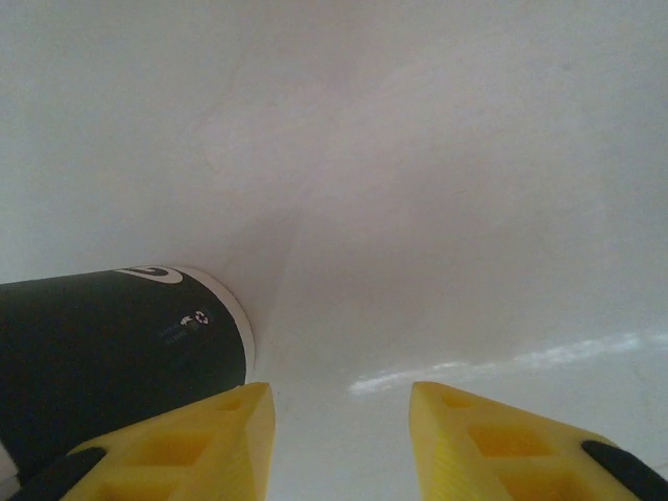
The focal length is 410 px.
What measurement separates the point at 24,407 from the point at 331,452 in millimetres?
109

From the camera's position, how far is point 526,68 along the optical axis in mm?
117

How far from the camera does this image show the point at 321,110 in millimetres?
133

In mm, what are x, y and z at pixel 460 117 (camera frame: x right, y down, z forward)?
(38, -40, 123)

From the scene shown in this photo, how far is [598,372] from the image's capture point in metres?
0.12

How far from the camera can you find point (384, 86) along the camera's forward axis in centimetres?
12.7

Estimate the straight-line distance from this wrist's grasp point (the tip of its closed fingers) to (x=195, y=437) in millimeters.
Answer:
34

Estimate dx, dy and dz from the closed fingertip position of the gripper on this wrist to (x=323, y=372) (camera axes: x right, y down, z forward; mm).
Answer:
(-6, 9, 53)

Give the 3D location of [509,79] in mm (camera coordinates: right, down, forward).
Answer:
(51, -49, 118)

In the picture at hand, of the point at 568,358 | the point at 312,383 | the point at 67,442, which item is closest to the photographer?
the point at 67,442

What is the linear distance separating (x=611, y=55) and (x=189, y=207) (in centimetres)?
13.9

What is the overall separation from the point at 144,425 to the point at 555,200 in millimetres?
119

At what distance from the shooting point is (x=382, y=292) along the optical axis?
0.14m

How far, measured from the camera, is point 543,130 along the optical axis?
118mm

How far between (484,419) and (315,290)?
8.0 cm

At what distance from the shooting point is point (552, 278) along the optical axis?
0.12m

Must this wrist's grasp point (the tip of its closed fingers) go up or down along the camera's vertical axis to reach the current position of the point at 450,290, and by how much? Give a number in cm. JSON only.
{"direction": "up", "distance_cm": 2.2}

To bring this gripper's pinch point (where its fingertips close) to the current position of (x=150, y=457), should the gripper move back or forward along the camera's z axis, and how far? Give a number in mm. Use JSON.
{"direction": "back", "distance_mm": 28}

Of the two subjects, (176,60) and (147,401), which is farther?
(176,60)

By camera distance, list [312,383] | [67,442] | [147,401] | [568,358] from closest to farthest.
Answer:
1. [67,442]
2. [147,401]
3. [568,358]
4. [312,383]

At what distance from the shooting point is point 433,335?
135 mm

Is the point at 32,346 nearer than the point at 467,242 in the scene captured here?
Yes

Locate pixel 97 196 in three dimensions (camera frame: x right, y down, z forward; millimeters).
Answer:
(-92, -21, 158)

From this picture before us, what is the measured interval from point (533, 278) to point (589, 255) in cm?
1.7

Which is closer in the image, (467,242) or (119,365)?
(119,365)

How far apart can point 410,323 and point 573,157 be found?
0.07 metres

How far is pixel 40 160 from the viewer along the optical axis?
6.36 inches
